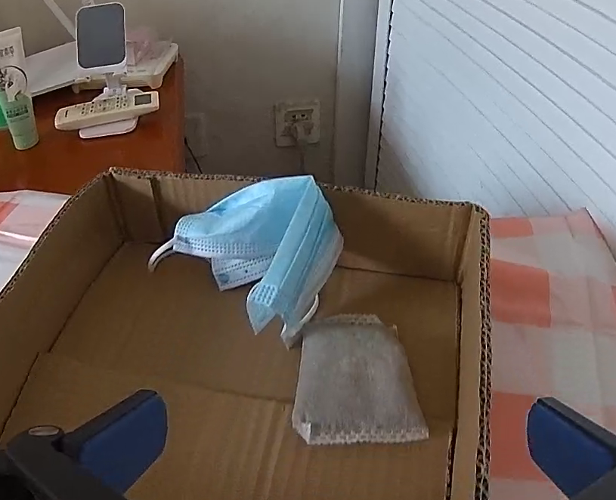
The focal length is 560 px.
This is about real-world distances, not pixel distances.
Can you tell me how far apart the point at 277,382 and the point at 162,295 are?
0.104 meters

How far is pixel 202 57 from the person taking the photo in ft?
3.001

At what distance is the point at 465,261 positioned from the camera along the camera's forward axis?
344 mm

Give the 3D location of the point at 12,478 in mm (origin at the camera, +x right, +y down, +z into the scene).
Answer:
(-46, 35, 73)

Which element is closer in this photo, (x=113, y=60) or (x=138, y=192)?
(x=138, y=192)

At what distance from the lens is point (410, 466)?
25.5 centimetres

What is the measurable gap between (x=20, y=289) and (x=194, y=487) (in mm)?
147

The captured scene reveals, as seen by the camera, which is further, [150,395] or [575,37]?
[575,37]

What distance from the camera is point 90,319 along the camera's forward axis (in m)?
0.341

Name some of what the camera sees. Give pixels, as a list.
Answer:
- cardboard box (475,356)

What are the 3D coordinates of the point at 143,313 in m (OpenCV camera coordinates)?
(-0.104, 0.039, 0.346)

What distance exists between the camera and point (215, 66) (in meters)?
0.931

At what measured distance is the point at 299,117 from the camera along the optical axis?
1.023 metres

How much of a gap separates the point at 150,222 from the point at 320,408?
0.187m

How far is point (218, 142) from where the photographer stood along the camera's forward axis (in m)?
1.032

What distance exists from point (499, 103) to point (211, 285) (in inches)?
15.04

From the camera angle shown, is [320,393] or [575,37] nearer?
[320,393]

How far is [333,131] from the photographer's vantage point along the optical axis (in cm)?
105.4
